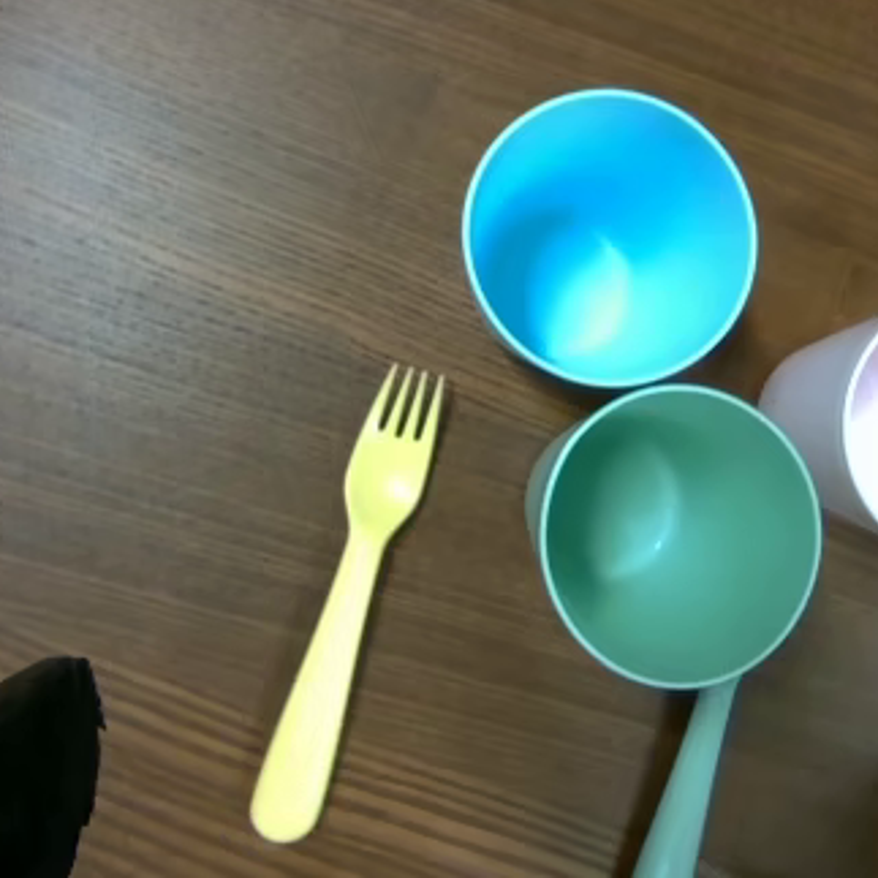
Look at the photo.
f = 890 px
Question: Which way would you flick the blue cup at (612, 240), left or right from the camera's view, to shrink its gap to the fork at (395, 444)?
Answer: Left

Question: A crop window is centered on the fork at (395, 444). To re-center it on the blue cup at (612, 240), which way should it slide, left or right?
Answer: Right

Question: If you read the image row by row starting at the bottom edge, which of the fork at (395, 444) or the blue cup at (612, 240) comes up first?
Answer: The fork

